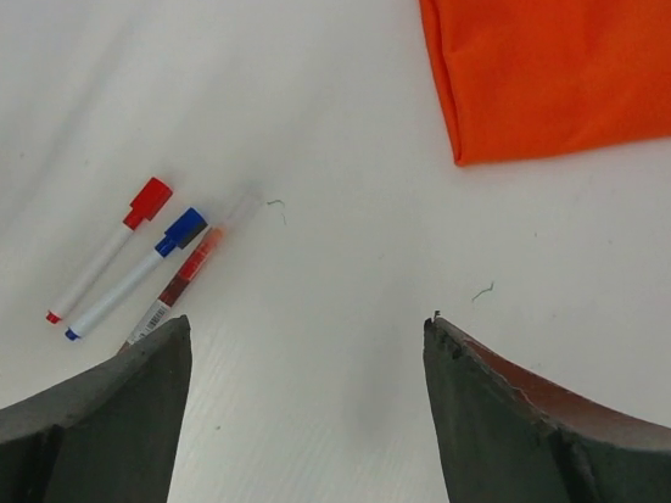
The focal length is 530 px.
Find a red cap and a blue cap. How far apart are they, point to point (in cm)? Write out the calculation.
Red cap: at (154, 194), depth ≈ 31.7 cm
Blue cap: at (190, 223), depth ≈ 31.0 cm
Difference in the image plane ≈ 3.0 cm
Depth difference = 31.7 - 31.0 = 0.7 cm
Distance = sqrt(difference in the image plane^2 + depth difference^2) = sqrt(3.0^2 + 0.7^2) = 3.1 cm
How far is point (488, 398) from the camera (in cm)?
9.3
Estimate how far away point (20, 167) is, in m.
0.33
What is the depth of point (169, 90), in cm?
34.3
